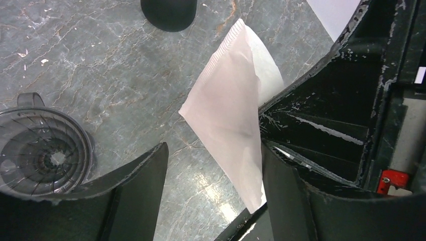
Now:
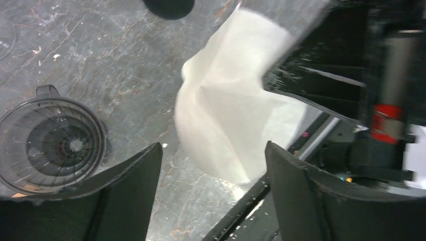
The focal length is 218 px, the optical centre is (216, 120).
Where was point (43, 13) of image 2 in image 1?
[34, 15]
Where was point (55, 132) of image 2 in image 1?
[34, 144]
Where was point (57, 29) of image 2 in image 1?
[48, 33]
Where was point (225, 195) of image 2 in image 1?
[216, 217]
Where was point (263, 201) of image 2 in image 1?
[255, 224]
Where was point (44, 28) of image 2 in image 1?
[34, 31]
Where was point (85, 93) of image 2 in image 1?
[73, 102]
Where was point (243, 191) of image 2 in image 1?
[235, 213]
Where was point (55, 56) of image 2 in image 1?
[42, 61]
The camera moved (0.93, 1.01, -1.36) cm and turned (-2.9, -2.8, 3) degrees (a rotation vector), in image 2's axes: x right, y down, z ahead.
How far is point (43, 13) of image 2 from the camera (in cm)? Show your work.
Same point in image 1: (34, 15)
Lens distortion: small
Corrected for the turn = (34, 15) rotated by (2.9, 2.8, -3) degrees = (42, 15)
Shift in y = 15 - 13 = 2 px, too small to triangulate
Estimated depth ≈ 31.5 cm
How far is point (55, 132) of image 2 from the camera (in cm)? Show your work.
Same point in image 1: (34, 144)
Lens distortion: small
Corrected for the turn = (34, 144) rotated by (2.9, 2.8, -3) degrees = (53, 141)
Shift in y = 141 - 132 = 9 px, too small to triangulate
Estimated depth ≈ 27.3 cm
